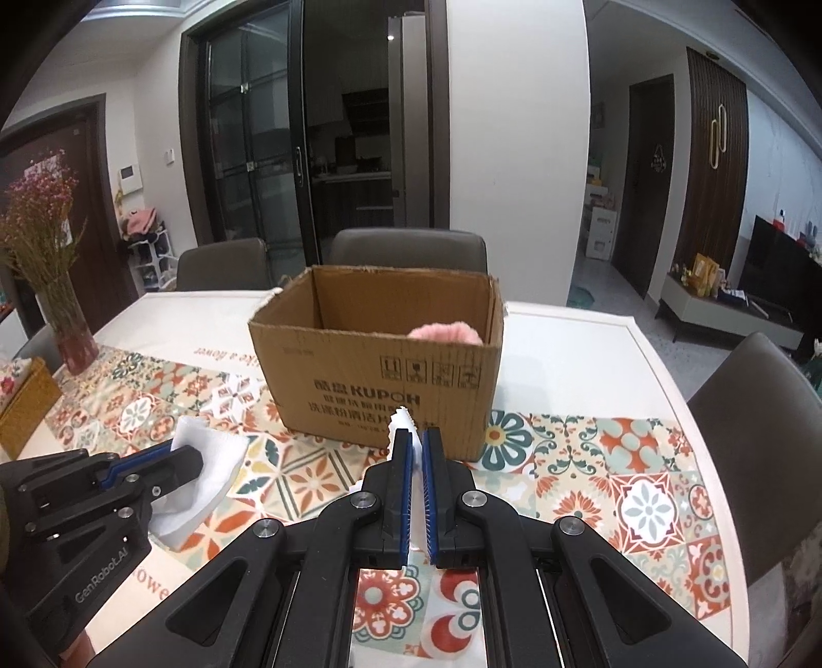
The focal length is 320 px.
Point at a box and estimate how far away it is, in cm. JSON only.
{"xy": [380, 374], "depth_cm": 26.2}
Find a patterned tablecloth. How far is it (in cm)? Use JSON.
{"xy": [641, 478], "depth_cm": 27.4}
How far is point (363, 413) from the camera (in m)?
0.30
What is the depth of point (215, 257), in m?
0.73
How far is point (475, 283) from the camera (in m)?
0.35
